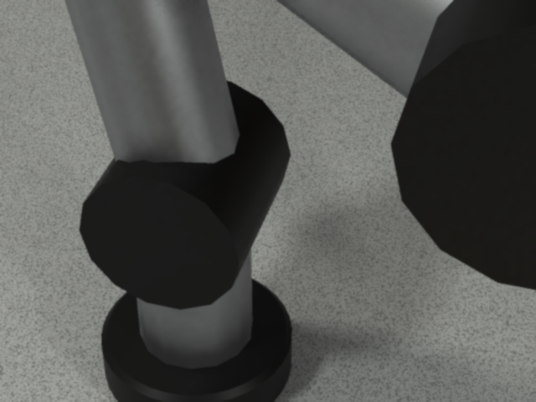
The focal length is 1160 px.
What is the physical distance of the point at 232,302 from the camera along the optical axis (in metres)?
0.715

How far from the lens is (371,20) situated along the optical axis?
15.24 inches

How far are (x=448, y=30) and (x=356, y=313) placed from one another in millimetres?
500

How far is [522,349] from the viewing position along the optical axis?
2.620 feet

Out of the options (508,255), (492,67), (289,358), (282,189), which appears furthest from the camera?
(282,189)

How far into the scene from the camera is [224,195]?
25.18 inches

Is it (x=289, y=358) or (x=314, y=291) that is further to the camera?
(x=314, y=291)

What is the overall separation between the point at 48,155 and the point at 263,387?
0.336 m

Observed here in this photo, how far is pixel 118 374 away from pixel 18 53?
0.460 meters

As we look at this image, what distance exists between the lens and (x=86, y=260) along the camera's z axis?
0.870m

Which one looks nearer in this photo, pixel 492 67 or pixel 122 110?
pixel 492 67

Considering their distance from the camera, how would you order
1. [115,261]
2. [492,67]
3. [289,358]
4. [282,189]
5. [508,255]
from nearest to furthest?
[492,67] → [508,255] → [115,261] → [289,358] → [282,189]

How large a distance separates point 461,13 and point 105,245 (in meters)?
0.366

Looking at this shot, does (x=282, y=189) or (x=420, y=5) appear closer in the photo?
(x=420, y=5)

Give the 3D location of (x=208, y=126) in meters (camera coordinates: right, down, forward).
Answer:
(-0.033, -0.041, 0.636)

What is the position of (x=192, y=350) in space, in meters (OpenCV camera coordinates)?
(-0.047, 0.094, 0.727)

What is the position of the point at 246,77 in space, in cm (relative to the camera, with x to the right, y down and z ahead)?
(-2.0, -11.3, 106.5)

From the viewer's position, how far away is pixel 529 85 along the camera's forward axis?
0.323m

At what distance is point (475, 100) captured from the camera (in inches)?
13.03

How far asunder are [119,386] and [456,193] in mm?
435

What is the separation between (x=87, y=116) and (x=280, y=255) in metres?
0.247

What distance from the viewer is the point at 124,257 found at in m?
0.669

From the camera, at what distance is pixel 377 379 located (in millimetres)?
777
